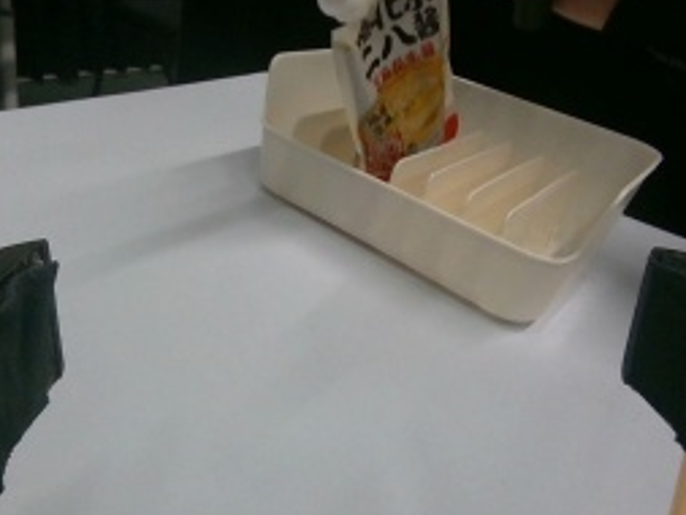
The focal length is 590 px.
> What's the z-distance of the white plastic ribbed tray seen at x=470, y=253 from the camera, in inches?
13.2 in
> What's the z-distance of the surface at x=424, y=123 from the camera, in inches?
15.3 in
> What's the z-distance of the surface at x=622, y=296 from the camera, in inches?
16.1 in
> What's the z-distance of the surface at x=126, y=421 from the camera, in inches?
8.9 in
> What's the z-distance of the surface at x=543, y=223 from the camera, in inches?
15.7 in
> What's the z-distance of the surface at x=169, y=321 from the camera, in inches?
11.2 in
